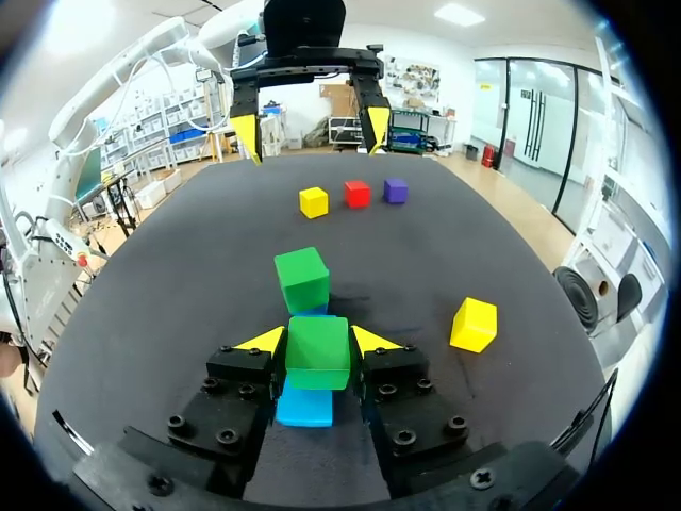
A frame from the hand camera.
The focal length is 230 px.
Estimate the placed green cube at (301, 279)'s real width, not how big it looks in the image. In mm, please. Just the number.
30
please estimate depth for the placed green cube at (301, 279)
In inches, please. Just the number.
5.4
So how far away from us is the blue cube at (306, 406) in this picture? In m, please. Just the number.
0.098
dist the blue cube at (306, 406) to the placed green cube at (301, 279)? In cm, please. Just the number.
7.6
